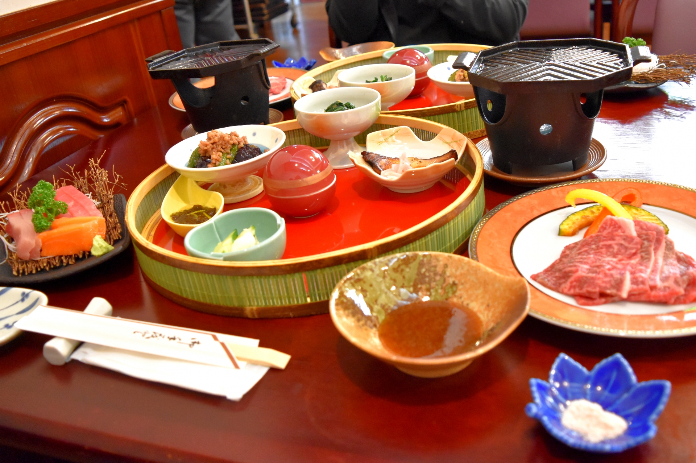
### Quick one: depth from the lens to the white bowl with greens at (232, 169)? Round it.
0.76 m

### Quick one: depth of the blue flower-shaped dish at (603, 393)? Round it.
0.49 m

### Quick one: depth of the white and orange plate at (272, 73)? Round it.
1.30 m

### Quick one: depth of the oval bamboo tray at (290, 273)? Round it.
0.60 m

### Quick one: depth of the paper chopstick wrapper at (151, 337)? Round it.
0.58 m

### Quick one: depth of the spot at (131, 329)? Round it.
0.59 m

